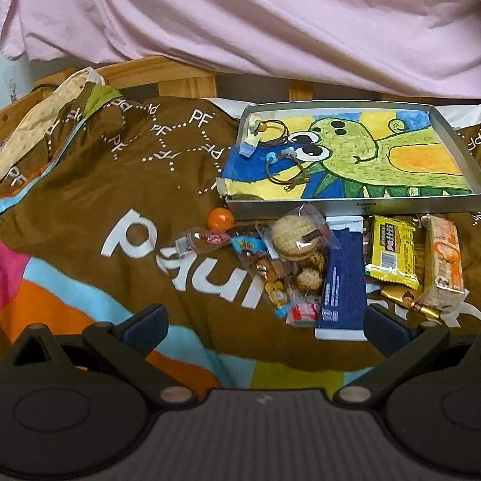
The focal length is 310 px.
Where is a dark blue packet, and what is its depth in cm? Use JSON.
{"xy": [341, 283], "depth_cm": 27.3}
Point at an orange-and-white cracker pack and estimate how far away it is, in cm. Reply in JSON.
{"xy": [442, 267], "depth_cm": 25.5}
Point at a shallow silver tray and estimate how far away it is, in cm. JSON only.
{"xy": [357, 206], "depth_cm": 34.7}
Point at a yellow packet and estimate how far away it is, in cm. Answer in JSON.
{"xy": [392, 250], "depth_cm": 30.0}
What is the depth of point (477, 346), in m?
0.069
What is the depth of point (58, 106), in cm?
38.7
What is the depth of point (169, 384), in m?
0.063
